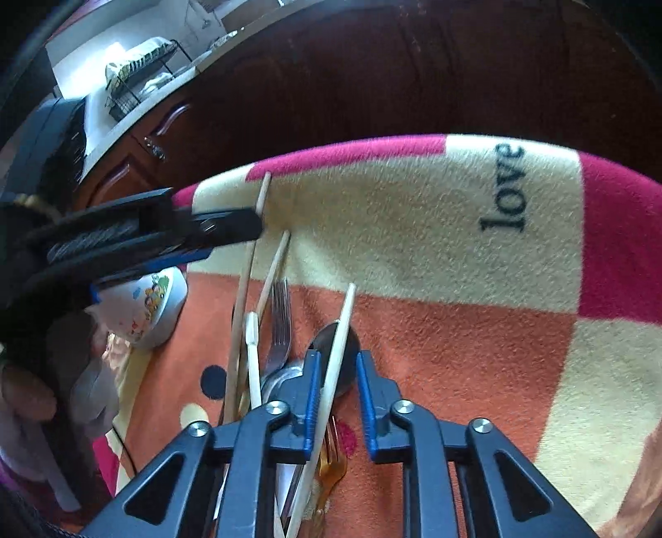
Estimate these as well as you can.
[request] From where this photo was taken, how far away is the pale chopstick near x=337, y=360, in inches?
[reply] Approx. 4.8 in.
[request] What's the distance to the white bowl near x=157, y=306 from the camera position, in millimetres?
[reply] Approx. 211 mm.
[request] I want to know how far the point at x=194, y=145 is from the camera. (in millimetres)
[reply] Approx. 755 mm.
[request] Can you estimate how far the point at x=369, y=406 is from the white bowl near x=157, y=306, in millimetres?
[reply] Approx. 229 mm.
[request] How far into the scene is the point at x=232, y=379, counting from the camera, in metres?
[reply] Approx. 0.146 m.
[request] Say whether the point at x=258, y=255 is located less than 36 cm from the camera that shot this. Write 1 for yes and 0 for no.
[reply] 1
